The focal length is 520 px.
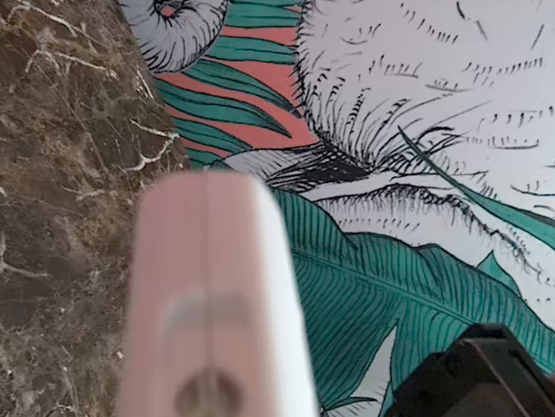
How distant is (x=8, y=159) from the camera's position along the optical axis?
1.332 ft

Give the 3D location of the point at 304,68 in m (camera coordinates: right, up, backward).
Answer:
(0.033, 0.178, -0.754)

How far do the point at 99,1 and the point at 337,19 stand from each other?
1.015ft

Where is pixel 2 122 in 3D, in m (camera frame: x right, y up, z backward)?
(-0.225, 0.064, -0.417)

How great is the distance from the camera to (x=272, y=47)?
0.76 meters

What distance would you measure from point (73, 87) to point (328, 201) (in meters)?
0.38

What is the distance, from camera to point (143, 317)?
0.217ft

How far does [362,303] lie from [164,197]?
2.357 feet

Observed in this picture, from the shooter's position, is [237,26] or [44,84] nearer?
[44,84]

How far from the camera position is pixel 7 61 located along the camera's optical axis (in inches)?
17.88

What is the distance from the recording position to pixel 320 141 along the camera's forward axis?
762 mm

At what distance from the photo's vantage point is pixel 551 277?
714mm

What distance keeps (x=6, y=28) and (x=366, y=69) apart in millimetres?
448

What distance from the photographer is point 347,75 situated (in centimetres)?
74.2

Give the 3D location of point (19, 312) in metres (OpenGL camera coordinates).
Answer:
(-0.185, -0.069, -0.353)

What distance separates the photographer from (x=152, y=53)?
0.80 meters

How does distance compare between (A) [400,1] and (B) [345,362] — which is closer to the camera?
(A) [400,1]

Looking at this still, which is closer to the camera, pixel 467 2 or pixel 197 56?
pixel 467 2

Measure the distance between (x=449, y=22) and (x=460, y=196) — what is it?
0.21 metres

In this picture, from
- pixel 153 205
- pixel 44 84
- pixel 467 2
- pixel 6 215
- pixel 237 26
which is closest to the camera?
pixel 153 205

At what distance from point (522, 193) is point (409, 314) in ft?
0.69

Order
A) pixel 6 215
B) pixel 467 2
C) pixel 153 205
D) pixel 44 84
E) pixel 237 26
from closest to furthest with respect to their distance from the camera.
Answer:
pixel 153 205 → pixel 6 215 → pixel 44 84 → pixel 467 2 → pixel 237 26

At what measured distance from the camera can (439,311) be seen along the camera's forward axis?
0.76m
